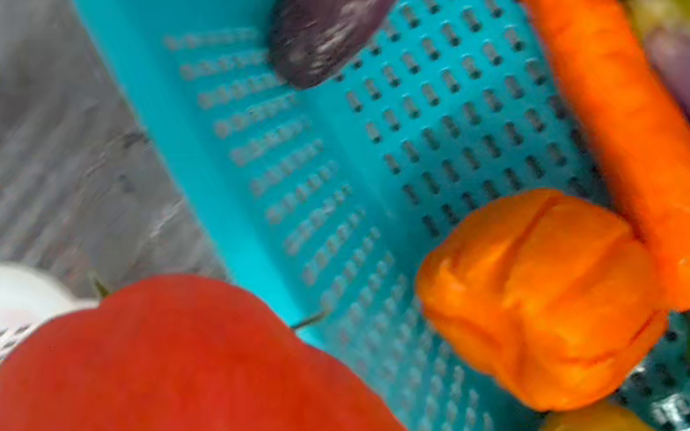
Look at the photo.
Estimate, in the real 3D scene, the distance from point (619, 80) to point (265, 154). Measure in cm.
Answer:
12.3
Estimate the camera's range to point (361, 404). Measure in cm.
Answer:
8.4
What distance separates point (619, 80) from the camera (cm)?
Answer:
23.7
